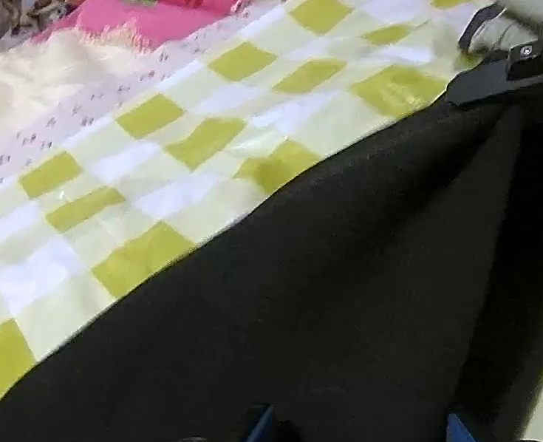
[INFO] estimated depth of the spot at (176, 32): 70.1 centimetres
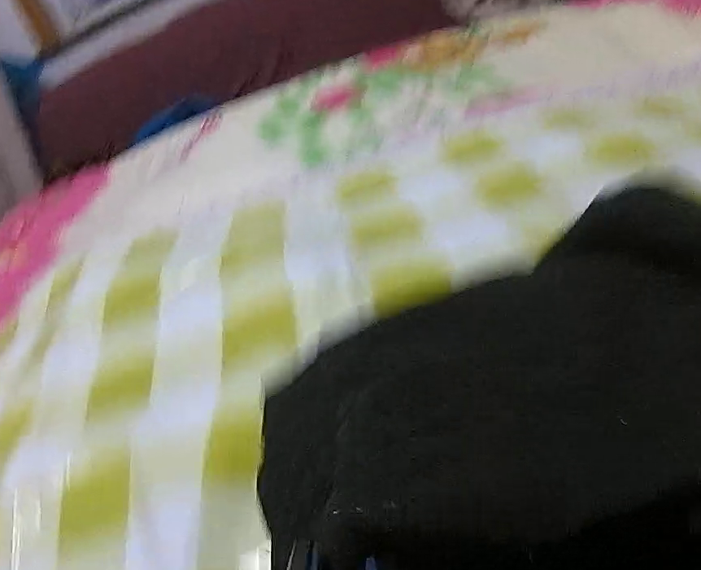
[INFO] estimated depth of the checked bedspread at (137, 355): 43.3 centimetres
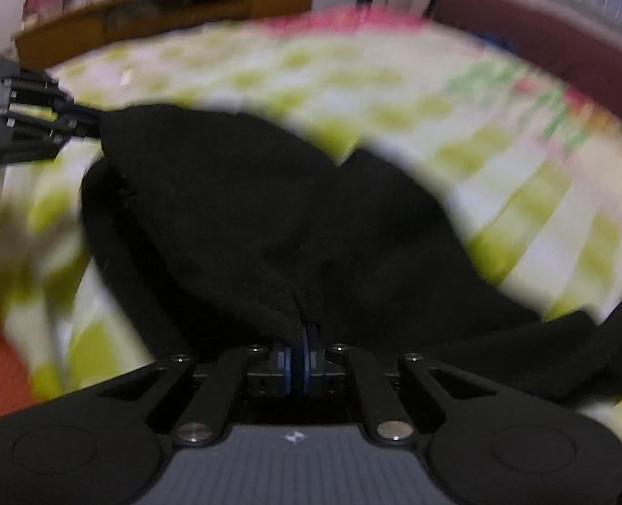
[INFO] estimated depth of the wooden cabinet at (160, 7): 103.9 centimetres
